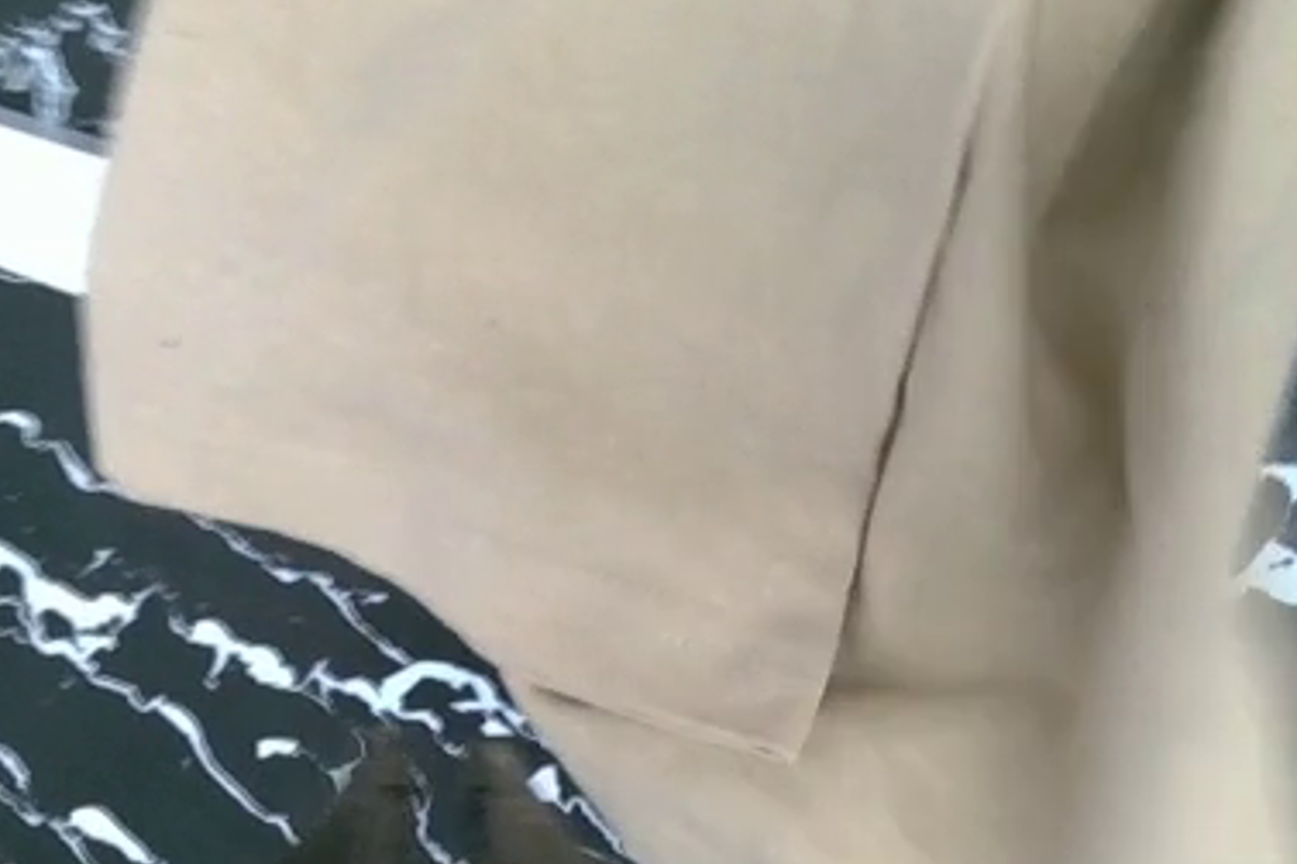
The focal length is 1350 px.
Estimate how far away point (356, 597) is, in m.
0.289
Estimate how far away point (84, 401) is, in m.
0.311
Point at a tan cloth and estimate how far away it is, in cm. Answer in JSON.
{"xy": [720, 208], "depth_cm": 21.9}
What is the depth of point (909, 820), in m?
0.232
